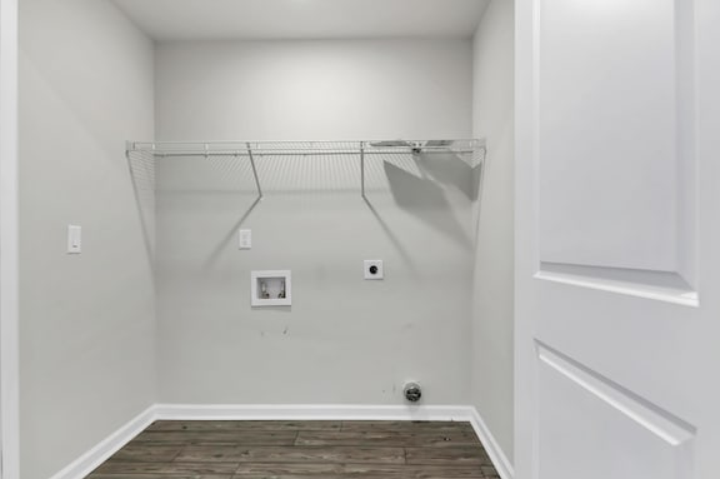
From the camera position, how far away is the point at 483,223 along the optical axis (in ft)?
8.02

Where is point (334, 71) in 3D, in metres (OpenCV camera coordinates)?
(-0.16, -1.03, 2.73)

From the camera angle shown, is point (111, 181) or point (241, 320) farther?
point (241, 320)

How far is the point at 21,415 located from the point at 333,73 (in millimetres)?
2306

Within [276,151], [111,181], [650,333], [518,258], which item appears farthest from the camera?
[276,151]

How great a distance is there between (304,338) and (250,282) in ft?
1.58

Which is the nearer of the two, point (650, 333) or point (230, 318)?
point (650, 333)

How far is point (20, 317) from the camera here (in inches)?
65.2

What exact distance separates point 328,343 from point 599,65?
2256 millimetres

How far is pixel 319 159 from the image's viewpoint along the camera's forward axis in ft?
8.84

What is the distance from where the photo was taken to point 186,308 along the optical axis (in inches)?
107

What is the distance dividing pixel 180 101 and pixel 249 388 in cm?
183

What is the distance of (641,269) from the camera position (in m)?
0.65

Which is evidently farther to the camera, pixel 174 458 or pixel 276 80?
pixel 276 80

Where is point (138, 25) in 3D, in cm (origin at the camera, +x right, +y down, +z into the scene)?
(-128, -123, 252)

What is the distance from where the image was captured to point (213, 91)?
273 cm

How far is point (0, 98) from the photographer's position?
1.10 metres

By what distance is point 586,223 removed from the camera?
2.57 ft

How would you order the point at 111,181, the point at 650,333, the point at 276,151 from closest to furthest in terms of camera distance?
the point at 650,333 → the point at 111,181 → the point at 276,151

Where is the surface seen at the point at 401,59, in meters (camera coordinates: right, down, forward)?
(0.26, -1.10, 2.72)

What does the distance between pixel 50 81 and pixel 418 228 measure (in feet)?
6.43

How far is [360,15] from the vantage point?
2.44m

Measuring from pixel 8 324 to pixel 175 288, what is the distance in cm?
162
